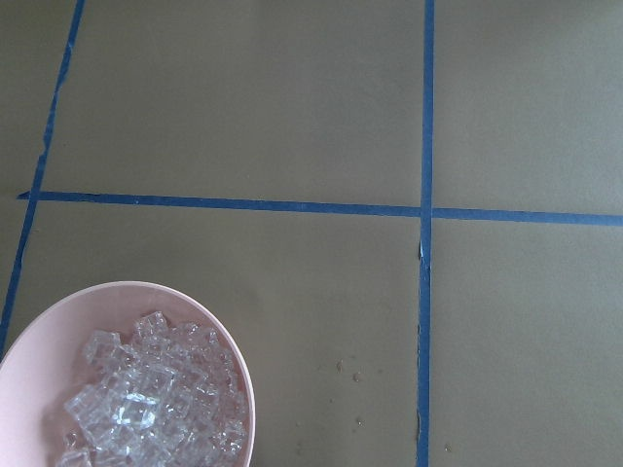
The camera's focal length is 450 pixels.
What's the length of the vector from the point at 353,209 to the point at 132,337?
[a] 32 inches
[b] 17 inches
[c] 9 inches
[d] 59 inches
[c] 9 inches
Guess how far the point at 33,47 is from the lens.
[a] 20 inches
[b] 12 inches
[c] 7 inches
[a] 20 inches
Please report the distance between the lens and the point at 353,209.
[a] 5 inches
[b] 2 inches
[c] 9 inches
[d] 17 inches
[d] 17 inches
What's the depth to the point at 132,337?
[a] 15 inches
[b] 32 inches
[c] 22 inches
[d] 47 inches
[a] 15 inches
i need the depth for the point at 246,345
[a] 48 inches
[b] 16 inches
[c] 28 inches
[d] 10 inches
[b] 16 inches
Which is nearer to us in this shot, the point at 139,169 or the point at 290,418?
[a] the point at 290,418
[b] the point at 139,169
[a] the point at 290,418
